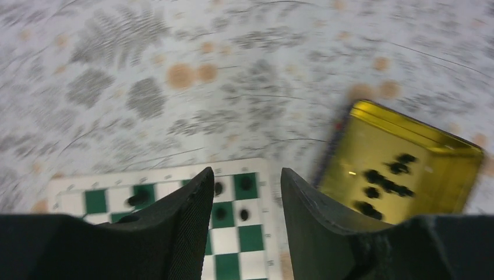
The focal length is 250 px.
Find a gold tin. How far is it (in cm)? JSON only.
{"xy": [383, 134], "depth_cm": 35.0}
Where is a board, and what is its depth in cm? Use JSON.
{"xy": [90, 198], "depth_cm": 36.8}
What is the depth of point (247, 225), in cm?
35.7
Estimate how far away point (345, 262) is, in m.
0.06
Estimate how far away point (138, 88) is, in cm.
37.1
